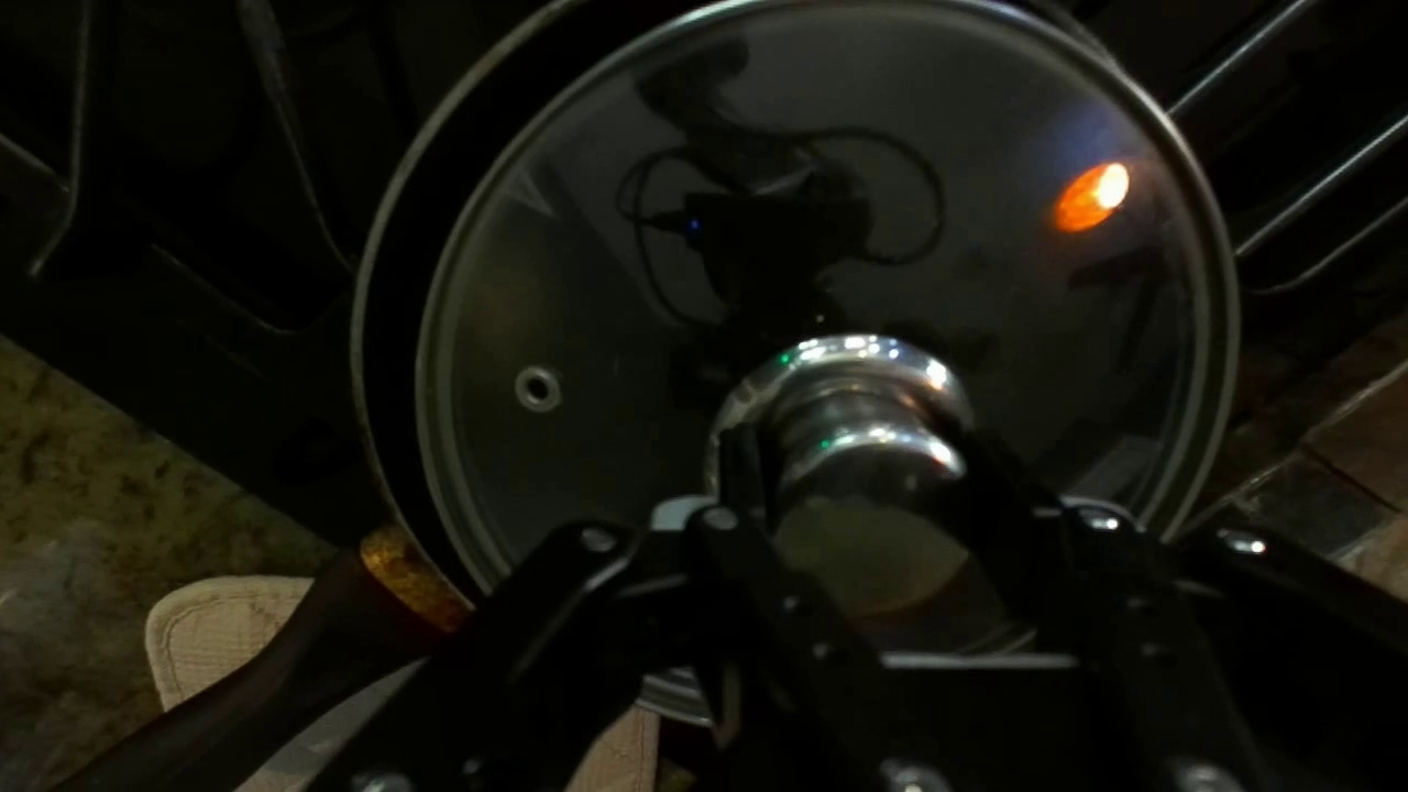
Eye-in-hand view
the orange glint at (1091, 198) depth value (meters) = 0.177
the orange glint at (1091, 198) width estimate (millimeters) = 12
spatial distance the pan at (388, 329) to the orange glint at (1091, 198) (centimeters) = 15.8
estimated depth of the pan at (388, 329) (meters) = 0.179
